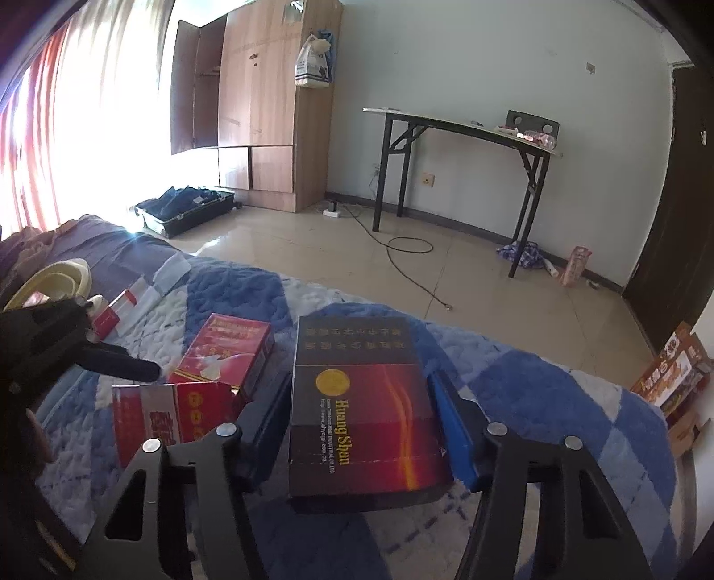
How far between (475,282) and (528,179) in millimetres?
846

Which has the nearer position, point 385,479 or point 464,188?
point 385,479

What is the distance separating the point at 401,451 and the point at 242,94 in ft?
6.94

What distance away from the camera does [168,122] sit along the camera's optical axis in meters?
1.43

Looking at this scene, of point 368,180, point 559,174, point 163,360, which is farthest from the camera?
point 368,180

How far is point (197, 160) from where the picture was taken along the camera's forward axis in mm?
1790

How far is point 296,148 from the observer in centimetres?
154.6

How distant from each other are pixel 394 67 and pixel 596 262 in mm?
1933

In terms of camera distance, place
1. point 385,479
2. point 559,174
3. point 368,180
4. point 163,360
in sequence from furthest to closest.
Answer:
point 368,180, point 559,174, point 163,360, point 385,479

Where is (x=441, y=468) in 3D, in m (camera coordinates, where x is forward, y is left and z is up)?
(0.080, -0.027, -0.056)

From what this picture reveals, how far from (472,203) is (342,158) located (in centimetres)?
99.5

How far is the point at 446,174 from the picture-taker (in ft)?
5.50

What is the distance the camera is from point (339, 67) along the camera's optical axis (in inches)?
56.97

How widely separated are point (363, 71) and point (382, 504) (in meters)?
2.13

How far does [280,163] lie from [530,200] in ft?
5.38

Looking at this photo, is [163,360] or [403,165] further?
[403,165]

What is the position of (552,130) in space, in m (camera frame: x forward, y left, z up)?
(1.081, -1.085, 0.983)

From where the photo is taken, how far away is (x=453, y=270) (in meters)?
1.42

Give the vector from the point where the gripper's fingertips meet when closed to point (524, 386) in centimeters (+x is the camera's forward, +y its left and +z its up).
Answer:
(7.1, -13.5, -3.3)

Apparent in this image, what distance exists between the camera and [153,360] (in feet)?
0.73

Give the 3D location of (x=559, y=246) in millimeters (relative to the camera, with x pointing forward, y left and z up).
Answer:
(1555, -1364, 397)

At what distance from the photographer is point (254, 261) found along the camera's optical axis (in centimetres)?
132.3

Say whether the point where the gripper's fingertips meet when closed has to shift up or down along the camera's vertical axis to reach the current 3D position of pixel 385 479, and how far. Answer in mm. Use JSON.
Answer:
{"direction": "down", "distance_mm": 20}

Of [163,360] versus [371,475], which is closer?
[371,475]

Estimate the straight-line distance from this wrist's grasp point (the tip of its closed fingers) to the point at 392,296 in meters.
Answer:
1.08

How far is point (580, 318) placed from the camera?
118.8 centimetres

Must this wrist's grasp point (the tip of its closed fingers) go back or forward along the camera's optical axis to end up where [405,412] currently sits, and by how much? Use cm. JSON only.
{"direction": "back", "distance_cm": 3.0}
